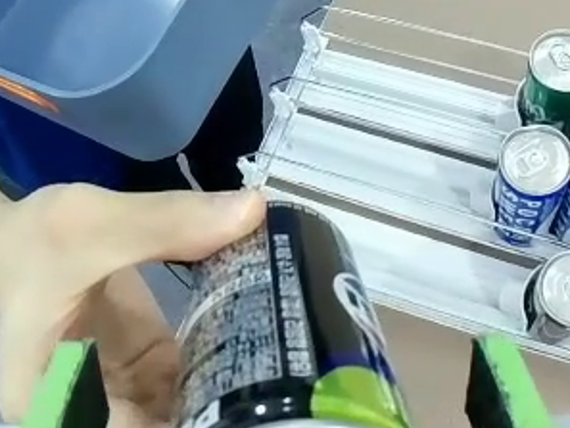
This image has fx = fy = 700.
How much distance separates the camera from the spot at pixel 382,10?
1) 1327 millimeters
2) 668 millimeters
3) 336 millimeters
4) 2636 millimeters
2)
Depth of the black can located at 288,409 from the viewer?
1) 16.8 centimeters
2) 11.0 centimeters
2)
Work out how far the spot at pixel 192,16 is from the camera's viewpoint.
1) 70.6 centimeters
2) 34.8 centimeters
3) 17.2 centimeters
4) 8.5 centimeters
2)
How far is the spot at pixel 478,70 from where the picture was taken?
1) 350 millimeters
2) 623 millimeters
2)
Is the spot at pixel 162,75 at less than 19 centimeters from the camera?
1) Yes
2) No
2)
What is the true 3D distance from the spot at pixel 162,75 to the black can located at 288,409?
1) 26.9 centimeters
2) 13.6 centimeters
1)
